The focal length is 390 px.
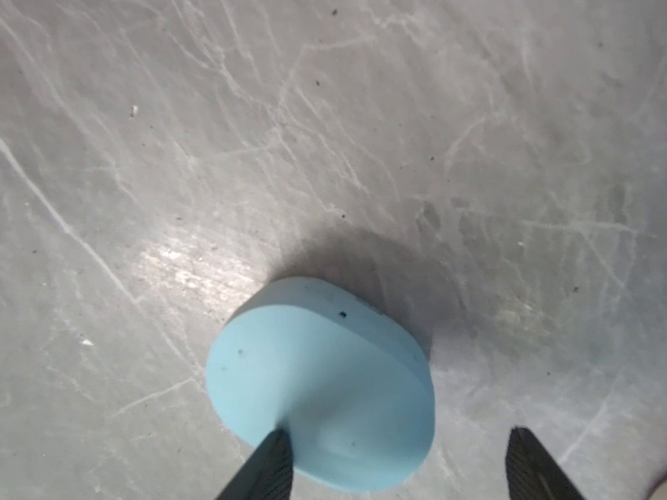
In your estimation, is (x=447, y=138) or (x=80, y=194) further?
(x=80, y=194)

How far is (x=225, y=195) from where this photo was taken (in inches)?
4.51

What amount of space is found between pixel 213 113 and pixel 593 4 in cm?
10.0

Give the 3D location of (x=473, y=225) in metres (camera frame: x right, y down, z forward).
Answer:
(0.039, -0.006, 0.103)

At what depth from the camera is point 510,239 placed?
0.336 feet

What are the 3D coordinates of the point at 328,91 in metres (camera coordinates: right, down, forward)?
(-0.001, -0.039, 0.101)

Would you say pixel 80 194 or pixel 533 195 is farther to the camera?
pixel 80 194

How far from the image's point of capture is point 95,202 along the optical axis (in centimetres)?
12.3

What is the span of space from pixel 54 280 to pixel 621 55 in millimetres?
169

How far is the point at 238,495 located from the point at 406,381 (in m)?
0.040

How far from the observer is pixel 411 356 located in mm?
97

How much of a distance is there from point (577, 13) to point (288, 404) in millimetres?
114

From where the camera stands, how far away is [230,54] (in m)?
0.103

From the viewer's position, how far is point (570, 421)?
115mm

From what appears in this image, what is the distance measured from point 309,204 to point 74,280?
75mm

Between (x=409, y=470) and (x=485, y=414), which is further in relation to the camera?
(x=485, y=414)

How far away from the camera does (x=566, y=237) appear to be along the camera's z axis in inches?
3.90

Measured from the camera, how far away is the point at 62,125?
118mm

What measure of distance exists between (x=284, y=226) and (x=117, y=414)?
0.084 m

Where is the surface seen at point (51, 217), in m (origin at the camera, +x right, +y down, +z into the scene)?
(-0.079, -0.009, 0.127)

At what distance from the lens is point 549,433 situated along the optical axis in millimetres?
117
